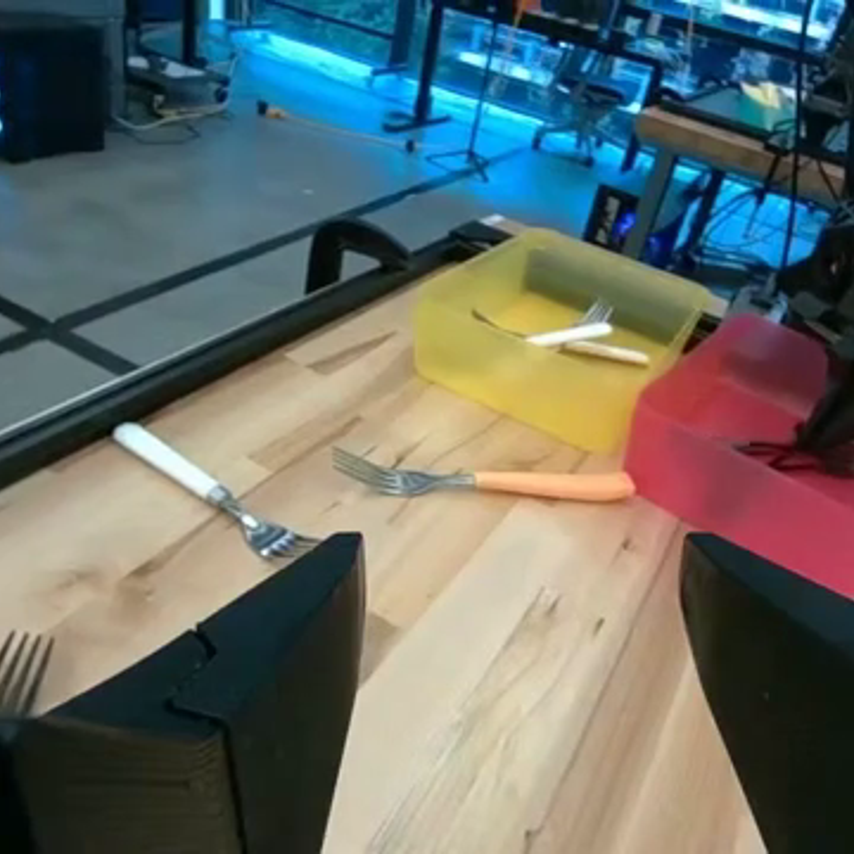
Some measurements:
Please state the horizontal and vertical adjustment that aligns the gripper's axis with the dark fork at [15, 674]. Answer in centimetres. About 19.7 cm left and 15.1 cm down.
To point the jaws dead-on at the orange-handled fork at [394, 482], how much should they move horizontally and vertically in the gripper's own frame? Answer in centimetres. The gripper should go 4.8 cm left and 13.8 cm down.
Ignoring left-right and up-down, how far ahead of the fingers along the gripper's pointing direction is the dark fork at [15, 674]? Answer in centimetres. 17.2 cm ahead.
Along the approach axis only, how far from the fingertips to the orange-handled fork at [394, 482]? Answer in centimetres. 34.7 cm more.
